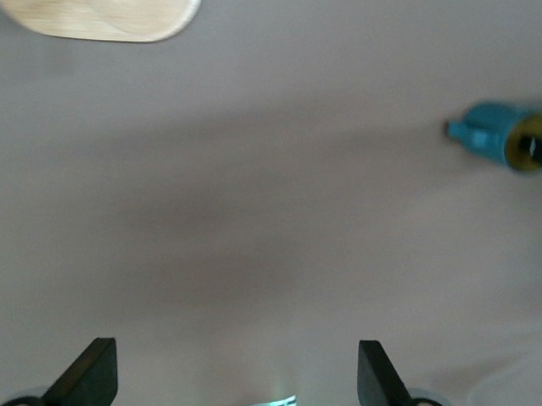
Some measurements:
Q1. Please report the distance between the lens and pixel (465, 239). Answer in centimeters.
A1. It's about 63.6 cm away.

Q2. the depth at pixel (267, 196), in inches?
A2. Roughly 21.8 in from the viewpoint.

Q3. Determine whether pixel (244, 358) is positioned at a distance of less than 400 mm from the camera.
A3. nope

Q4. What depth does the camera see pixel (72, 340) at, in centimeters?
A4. Roughly 58.8 cm from the viewpoint.

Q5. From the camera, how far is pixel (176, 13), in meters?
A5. Roughly 0.448 m from the viewpoint.

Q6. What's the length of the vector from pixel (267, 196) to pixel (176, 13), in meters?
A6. It's about 0.250 m.

